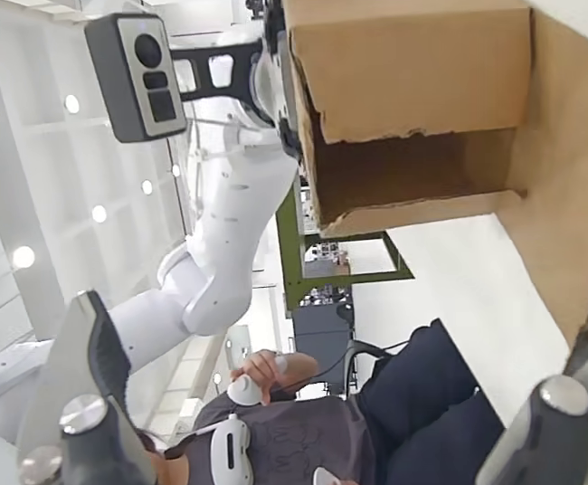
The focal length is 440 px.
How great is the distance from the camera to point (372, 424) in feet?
2.88

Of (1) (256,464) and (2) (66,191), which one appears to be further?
(2) (66,191)

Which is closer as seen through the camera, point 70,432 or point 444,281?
point 70,432

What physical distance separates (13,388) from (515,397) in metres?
0.55

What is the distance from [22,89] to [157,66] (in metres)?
6.51

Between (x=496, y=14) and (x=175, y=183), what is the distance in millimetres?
8569

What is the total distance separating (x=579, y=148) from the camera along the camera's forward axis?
10.2 centimetres

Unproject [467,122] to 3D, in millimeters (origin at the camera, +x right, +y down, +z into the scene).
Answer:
(55, -39, 135)

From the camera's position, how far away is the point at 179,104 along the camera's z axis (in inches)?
10.60

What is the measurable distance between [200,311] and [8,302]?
555.5 centimetres

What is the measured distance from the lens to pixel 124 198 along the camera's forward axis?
7.17 meters

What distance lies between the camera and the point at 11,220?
5506 millimetres

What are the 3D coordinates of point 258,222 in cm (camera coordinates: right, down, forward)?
(-4.2, -2.2, 48.6)

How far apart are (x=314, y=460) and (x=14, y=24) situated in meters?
6.59

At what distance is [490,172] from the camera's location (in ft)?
0.50

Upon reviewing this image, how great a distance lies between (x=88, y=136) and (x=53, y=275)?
2136 millimetres

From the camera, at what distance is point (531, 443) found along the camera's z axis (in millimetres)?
61

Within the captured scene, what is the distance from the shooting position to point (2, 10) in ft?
17.32

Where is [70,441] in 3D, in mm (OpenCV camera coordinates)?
(-39, 35, 76)

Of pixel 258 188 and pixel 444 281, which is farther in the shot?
pixel 258 188

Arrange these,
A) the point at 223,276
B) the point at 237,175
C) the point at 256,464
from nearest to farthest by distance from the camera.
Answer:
the point at 237,175 → the point at 223,276 → the point at 256,464

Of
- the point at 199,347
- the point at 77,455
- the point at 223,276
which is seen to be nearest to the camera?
the point at 77,455

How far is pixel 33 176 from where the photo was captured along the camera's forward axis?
566.2 centimetres
